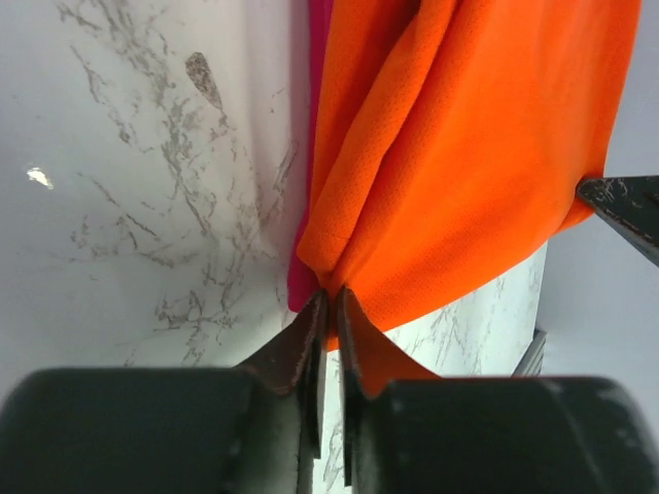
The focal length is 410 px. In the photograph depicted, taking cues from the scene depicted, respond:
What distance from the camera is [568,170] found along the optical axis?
9.27 inches

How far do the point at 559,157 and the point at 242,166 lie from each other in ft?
0.606

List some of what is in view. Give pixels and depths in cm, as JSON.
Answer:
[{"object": "orange cloth", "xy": [463, 154], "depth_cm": 18.7}]

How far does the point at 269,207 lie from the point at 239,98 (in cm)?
3.6

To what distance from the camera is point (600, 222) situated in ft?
1.599

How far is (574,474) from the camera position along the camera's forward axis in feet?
0.095

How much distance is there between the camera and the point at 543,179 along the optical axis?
0.713 feet

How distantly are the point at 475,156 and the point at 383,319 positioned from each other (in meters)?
0.088

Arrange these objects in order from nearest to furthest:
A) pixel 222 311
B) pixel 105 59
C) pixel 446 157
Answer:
pixel 105 59, pixel 222 311, pixel 446 157

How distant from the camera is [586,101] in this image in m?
0.232

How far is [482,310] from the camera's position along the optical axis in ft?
1.119

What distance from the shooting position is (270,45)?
0.122 m

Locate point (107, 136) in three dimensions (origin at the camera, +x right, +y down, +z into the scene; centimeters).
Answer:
(-5.3, -2.6, 9.4)

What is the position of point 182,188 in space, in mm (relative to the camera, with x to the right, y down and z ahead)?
(-42, -16, 111)

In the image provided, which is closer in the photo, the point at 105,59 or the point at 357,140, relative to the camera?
the point at 105,59

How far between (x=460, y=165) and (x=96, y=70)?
0.486 feet

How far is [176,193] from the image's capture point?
4.33 inches

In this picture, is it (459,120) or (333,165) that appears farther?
(459,120)
